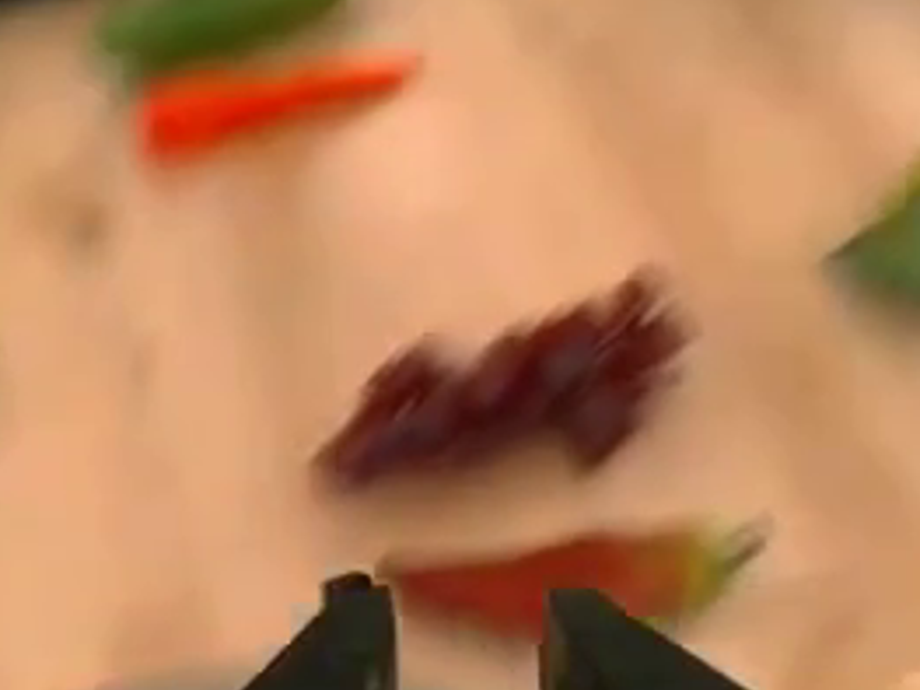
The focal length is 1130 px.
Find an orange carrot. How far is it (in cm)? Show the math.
Position in the image: (201, 110)
Opposite edges: (144, 125), (409, 59)
Size in the image = sqrt((409 - 144)^2 + (125 - 59)^2) = 273 px
True size ≈ 14.7 cm
Distance = focal length * true size / size in the image = 1130 * 14.7 / 273 = 60.8 cm
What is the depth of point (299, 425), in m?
0.50
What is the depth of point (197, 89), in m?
0.59
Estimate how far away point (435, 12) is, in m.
0.63
